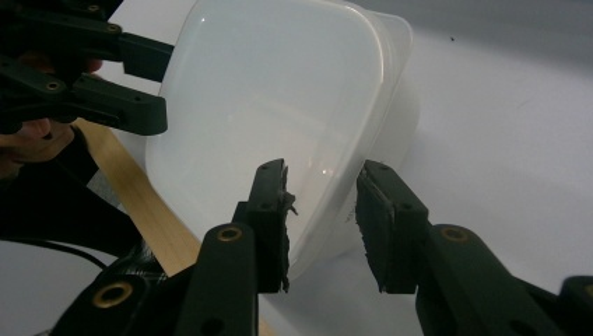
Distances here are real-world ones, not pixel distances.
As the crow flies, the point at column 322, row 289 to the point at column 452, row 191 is 8.5 centimetres.
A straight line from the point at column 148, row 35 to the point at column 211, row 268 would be 37.2 centimetres long.
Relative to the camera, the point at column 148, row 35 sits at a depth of 34.9 centimetres.
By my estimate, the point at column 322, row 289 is 16.5 centimetres from the camera.
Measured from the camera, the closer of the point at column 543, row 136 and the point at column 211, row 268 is the point at column 211, row 268.
